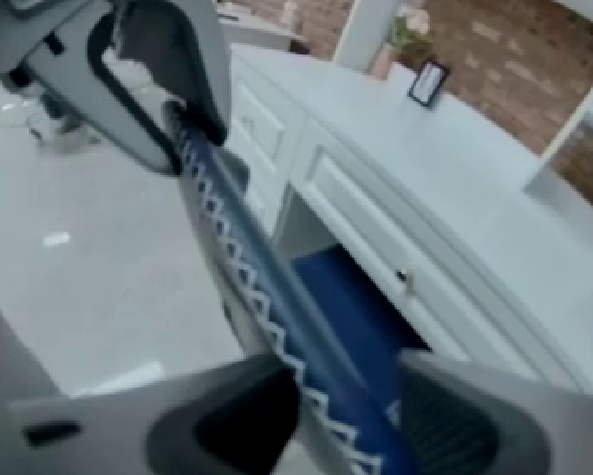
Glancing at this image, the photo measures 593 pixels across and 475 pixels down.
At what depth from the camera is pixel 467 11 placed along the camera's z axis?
571 mm

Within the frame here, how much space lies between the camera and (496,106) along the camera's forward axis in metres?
0.62

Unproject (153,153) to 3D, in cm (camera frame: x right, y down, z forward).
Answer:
(-7.4, -4.1, 12.4)

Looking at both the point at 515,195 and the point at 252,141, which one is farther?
the point at 252,141

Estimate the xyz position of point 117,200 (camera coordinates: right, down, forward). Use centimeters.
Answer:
(-80.1, -15.6, 106.9)

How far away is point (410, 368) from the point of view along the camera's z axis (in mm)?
80

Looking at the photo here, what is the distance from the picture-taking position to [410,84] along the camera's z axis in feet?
2.55

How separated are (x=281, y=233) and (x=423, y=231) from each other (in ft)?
1.33

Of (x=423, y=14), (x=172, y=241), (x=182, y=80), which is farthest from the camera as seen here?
(x=172, y=241)

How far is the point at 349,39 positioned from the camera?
0.71 m

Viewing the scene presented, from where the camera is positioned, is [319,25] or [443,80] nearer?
[443,80]

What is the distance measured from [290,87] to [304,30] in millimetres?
1136

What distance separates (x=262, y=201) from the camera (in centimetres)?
65.9

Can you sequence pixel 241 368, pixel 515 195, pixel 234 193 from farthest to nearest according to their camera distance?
pixel 515 195 → pixel 234 193 → pixel 241 368

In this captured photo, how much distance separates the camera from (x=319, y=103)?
0.45 meters

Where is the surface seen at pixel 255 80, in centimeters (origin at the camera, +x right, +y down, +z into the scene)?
(-10.4, -35.9, 54.8)

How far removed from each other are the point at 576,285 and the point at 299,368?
0.50 m

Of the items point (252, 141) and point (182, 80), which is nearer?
point (182, 80)

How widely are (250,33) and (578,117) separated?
1310mm

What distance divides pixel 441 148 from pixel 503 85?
0.45 m

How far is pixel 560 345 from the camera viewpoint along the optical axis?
187mm

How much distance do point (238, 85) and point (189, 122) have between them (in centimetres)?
57.9

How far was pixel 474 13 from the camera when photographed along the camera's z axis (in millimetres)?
555
